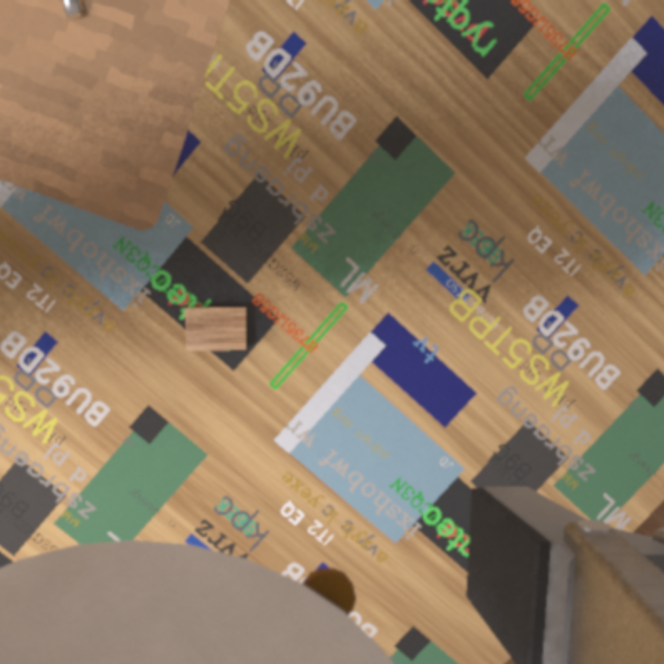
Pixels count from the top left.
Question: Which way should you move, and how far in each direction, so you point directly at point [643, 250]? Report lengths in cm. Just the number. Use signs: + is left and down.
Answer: (-27.9, -8.4)

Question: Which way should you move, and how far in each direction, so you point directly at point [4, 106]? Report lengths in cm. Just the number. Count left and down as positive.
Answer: (14.7, -17.3)

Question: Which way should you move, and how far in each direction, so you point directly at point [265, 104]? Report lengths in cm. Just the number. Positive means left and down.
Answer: (-2.0, -17.6)

